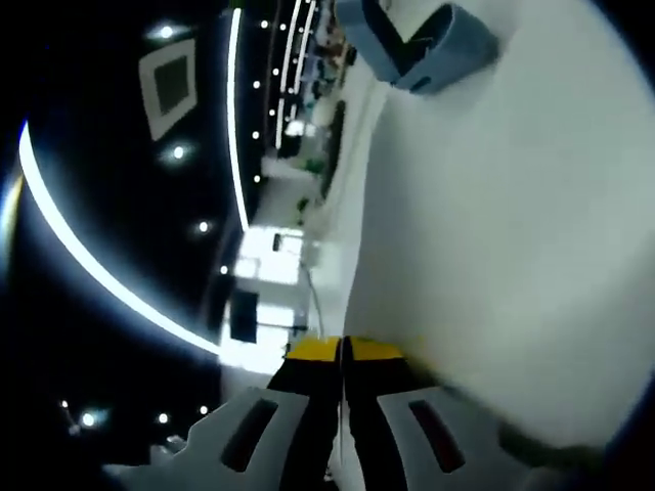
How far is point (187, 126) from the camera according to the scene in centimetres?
224.2

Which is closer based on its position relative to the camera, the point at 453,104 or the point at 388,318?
the point at 453,104

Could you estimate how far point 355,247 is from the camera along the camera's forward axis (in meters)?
0.237

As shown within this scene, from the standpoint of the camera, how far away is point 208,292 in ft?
12.131

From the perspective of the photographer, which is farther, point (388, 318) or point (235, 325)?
point (235, 325)

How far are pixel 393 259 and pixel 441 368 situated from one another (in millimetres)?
76

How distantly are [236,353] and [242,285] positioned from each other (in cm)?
150.5

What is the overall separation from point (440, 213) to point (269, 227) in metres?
5.402

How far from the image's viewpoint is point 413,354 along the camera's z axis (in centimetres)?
8.9

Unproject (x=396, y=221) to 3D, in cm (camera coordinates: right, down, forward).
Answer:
(3.6, -1.1, 13.6)

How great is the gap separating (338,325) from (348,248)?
4.22 inches

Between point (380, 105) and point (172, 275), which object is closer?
point (380, 105)

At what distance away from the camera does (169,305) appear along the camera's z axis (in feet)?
8.083

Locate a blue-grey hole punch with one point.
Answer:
(420, 41)

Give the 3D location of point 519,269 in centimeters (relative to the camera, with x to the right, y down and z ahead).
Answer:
(4.8, 0.8, 4.3)

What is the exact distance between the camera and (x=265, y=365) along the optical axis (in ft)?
11.461

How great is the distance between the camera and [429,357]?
7.6 centimetres

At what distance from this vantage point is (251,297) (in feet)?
7.069
